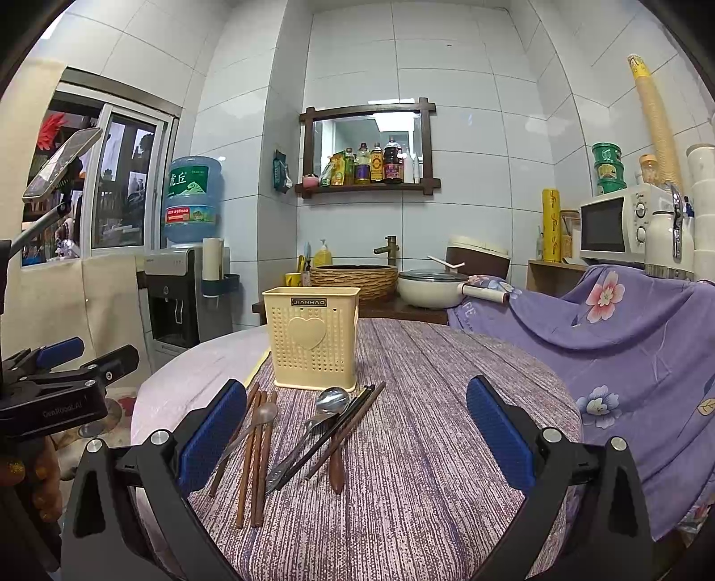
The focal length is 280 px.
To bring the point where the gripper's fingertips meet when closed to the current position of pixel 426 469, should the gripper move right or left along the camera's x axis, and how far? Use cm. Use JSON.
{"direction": "right", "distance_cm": 6.9}

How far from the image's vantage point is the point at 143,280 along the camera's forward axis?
3.143 ft

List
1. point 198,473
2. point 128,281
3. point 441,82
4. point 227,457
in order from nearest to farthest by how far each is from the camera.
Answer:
point 198,473, point 227,457, point 128,281, point 441,82

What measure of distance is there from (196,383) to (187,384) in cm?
1.7

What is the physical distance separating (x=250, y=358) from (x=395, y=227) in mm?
1067

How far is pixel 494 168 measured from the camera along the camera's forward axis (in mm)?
1198

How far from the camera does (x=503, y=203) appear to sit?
1.22 metres

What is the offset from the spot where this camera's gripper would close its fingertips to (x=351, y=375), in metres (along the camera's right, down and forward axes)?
(-0.011, 0.075, 0.277)

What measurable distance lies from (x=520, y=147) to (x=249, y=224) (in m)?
1.46

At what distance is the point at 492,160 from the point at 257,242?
1255 millimetres

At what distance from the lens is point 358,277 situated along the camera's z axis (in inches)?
40.54

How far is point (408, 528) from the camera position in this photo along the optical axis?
161 mm

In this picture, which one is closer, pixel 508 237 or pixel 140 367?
pixel 140 367

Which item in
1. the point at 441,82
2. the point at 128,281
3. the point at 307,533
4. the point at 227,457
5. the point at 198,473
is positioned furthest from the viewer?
the point at 441,82

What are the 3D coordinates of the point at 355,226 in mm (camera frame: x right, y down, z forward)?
(-8, -392, 1415)

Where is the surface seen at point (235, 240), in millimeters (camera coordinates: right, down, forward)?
(-553, -276, 1143)

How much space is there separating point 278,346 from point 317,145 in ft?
4.57

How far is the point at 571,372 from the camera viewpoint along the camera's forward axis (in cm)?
54.6

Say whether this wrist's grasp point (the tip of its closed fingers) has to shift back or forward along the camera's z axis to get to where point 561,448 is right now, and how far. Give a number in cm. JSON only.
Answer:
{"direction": "back", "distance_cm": 7.4}

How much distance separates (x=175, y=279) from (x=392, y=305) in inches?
34.60

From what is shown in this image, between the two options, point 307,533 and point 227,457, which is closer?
point 307,533

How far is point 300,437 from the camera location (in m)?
0.29

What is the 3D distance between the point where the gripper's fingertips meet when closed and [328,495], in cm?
16.0

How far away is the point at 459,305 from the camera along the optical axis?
959 mm

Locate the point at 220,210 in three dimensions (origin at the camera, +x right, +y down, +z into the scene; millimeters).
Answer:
(-645, -428, 1137)

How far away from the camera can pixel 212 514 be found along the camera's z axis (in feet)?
0.52

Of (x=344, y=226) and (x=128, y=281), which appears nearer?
(x=128, y=281)
